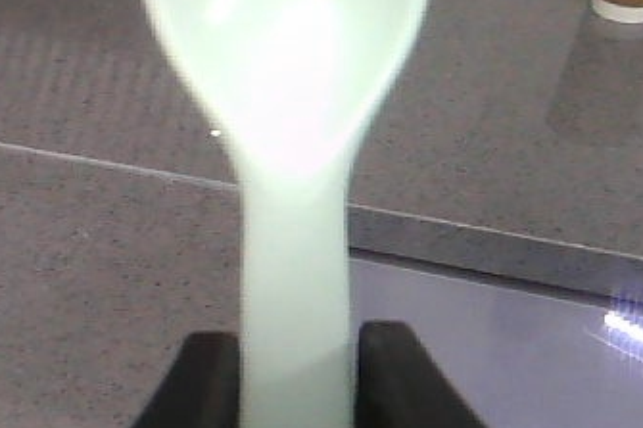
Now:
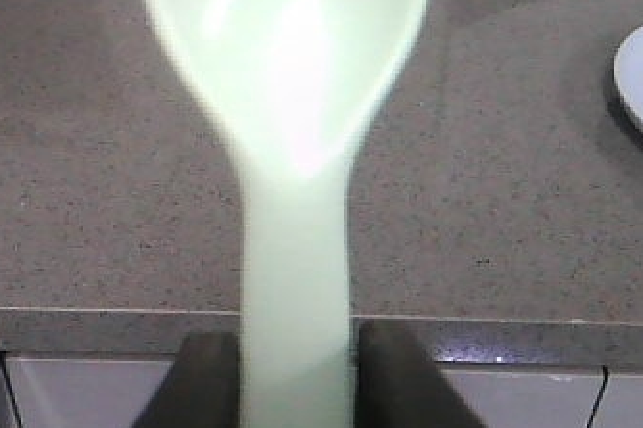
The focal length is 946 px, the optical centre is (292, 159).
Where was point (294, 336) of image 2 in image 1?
moved
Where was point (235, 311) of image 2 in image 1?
[546, 238]
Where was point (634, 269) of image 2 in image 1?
out of view
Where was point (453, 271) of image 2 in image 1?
out of view
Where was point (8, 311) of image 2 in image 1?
hidden
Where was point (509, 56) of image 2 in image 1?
out of view
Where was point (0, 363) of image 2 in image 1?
hidden
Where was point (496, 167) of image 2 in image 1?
out of view
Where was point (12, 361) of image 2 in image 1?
hidden
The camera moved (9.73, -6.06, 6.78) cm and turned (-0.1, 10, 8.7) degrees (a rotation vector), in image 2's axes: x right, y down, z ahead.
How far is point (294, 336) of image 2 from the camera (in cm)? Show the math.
Same point in image 1: it moved, so can't triangulate
Estimated depth ≈ 11.1 cm
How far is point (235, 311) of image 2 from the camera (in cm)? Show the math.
Same point in image 1: (546, 238)
Lens distortion: small
Without the rotation = (546, 238) rotated by (0.1, -10, -8.7) degrees = (384, 208)
Disparity in x = 384 - 235 = 149 px
Pixels from centre = 384 - 292 = 92 px
Depth = (focal length × move right - pixels from centre × move ahead) / disparity = (946 × 9.73 - 92 × 6.78) / 149 = (9204.58 - 623.76) / 149 = 8580.82 / 149 = 57.6 cm
